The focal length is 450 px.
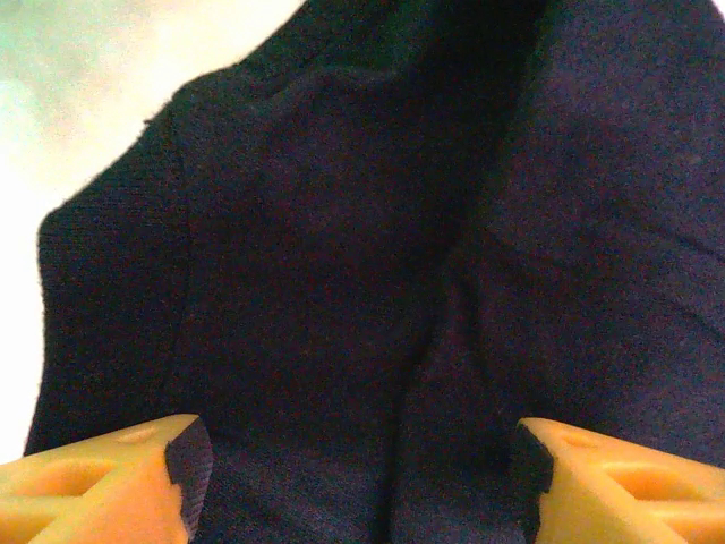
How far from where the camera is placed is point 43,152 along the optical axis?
0.089 m

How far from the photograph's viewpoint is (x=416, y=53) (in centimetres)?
9.2

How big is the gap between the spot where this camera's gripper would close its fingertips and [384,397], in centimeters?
1.0

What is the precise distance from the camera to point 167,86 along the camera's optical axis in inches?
3.59

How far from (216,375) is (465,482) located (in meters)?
0.057

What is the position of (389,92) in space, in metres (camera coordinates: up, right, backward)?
(0.038, 0.007, -0.092)

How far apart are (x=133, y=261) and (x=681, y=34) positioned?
123 millimetres

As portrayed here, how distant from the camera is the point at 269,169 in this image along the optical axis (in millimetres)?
88

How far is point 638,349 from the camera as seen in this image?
9.4 centimetres

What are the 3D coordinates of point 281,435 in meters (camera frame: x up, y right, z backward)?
(-0.034, -0.015, -0.093)

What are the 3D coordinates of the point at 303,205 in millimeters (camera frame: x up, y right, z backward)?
(14, -10, -90)

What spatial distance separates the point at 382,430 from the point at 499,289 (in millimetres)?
39

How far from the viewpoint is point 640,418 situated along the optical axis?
3.71 inches

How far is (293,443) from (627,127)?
9.6 cm

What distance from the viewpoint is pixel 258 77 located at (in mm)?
91

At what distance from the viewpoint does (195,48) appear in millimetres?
91

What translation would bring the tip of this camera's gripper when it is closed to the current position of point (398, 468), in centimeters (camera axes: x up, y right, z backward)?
(-0.7, 0.8, -0.1)

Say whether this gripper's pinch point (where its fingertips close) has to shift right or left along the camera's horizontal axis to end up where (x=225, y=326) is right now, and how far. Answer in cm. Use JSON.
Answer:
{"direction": "left", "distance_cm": 2.7}

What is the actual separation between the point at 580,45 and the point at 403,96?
3.7cm

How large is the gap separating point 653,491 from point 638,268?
45mm

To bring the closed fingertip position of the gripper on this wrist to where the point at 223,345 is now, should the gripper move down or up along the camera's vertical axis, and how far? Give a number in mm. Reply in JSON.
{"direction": "up", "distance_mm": 20}

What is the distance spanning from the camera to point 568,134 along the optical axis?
91 mm
